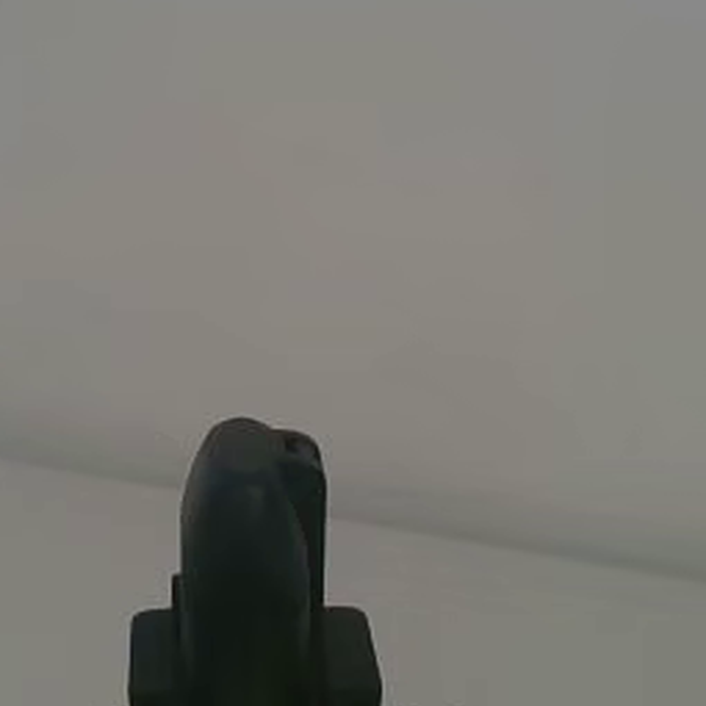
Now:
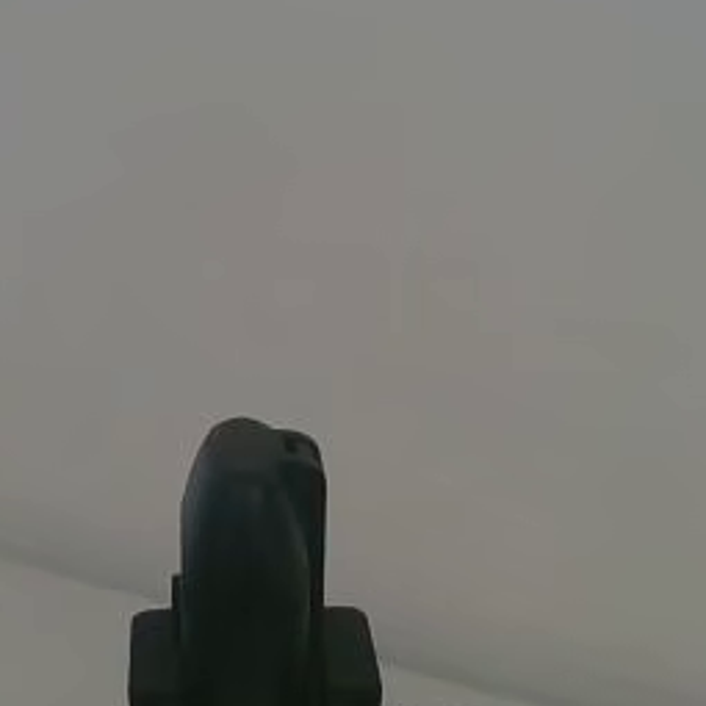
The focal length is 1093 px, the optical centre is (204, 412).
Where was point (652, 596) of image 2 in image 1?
[401, 410]
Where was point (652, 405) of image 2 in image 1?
[385, 235]
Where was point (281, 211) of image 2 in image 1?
[50, 76]
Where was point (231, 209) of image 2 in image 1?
[5, 76]
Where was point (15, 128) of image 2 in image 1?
out of view
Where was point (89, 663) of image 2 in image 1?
out of view
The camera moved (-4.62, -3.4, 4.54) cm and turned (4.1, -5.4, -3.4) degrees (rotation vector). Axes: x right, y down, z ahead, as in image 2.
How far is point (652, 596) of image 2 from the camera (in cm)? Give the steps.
In image 1: (401, 410)
Lens distortion: small
Corrected for the turn = (401, 410) rotated by (-4.1, 5.4, 3.4) degrees = (508, 504)
Disparity in x = 508 − 652 = -144 px
Pixels from centre = 508 − 204 = 304 px
Depth = (focal length × move right − pixels from centre × move ahead) ÷ disparity = (1093 × (-4.62) − 304 × 4.54) ÷ (-144) = (-5049.66 − 1380.16) ÷ (-144) = -6429.82 ÷ (-144) = 44.7 cm
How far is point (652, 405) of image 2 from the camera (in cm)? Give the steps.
In image 1: (385, 235)
Lens distortion: small
Corrected for the turn = (385, 235) rotated by (-4.1, 5.4, 3.4) degrees = (499, 326)
Disparity in x = 499 − 652 = -153 px
Pixels from centre = 499 − 204 = 295 px
Depth = (focal length × move right − pixels from centre × move ahead) ÷ disparity = (1093 × (-4.62) − 295 × 4.54) ÷ (-153) = (-5049.66 − 1339.3) ÷ (-153) = -6388.96 ÷ (-153) = 41.8 cm
